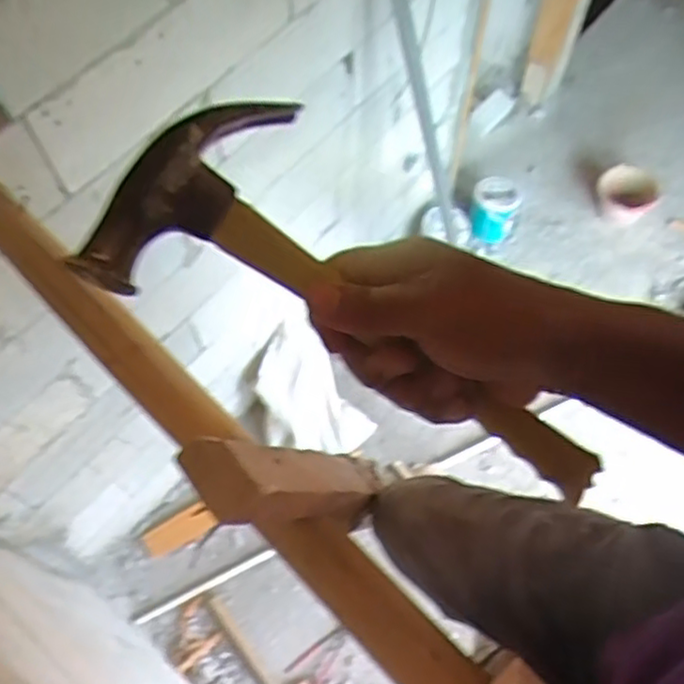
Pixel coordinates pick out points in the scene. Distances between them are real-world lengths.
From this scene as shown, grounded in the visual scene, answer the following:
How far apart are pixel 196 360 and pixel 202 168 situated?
152.6 cm

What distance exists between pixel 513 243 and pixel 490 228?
0.097 m

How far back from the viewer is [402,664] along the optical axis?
608 mm

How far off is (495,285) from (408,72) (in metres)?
1.375

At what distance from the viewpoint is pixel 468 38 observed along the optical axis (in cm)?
205.1

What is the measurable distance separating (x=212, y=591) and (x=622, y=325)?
6.314ft

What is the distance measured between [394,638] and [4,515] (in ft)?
3.943

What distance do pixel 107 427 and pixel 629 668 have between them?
1401 mm

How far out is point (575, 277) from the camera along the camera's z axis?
2329mm

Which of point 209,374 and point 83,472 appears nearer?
point 83,472

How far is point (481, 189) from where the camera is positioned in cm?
227.6

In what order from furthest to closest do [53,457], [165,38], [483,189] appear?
[483,189], [53,457], [165,38]

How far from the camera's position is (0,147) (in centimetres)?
99.4

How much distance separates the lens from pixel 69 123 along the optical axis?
1012 mm

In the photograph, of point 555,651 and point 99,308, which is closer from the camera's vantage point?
point 555,651

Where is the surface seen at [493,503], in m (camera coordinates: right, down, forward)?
(0.140, 0.149, 0.636)

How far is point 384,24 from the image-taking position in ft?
4.772

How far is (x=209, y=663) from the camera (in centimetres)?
195.1

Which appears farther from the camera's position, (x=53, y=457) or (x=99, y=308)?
(x=53, y=457)

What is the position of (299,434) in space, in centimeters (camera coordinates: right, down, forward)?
(-12.8, 27.7, 206.4)

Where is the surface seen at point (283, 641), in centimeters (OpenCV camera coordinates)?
(-16.9, 86.1, 198.4)

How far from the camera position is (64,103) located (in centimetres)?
99.0

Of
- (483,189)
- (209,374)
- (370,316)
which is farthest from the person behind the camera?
(483,189)
